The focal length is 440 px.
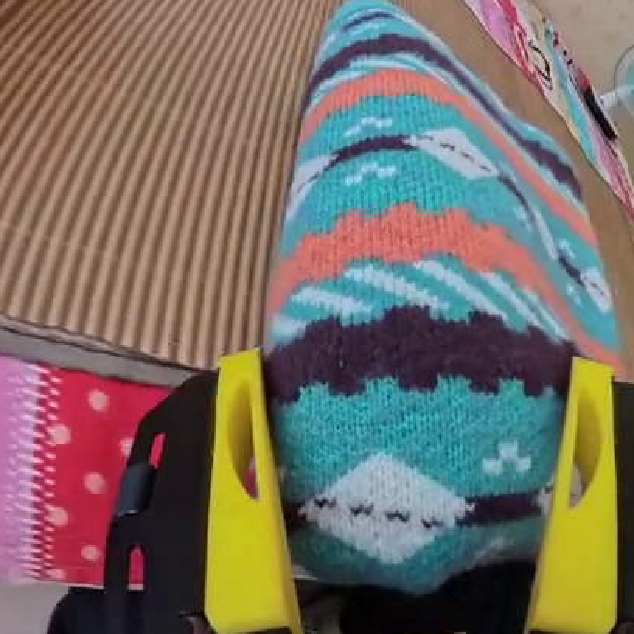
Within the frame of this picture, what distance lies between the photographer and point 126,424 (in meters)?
0.26

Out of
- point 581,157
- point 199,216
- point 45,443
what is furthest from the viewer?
point 581,157

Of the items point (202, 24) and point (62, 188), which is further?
point (202, 24)

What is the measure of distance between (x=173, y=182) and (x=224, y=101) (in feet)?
0.37

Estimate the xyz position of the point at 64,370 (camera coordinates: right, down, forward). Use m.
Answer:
(-0.154, 0.028, 0.247)

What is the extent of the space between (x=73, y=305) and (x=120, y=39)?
0.25 m

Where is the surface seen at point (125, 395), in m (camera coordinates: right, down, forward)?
(-0.121, 0.045, 0.264)

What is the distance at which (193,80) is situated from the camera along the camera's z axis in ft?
1.23

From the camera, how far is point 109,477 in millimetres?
247

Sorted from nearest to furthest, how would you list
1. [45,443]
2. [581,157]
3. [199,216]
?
[45,443]
[199,216]
[581,157]

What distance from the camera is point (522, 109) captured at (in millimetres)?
1035

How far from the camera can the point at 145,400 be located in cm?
27.0

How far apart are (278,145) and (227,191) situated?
0.09 metres

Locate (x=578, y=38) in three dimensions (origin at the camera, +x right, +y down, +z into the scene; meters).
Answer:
(1.270, -1.533, 1.791)

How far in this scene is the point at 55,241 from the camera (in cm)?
26.7

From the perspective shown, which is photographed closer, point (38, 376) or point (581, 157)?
point (38, 376)

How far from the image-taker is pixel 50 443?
0.758 feet

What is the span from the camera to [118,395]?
0.26m

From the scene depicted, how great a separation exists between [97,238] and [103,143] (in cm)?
7.9

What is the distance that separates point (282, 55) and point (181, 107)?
0.17 m

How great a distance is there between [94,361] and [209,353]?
78 mm

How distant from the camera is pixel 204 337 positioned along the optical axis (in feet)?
1.00
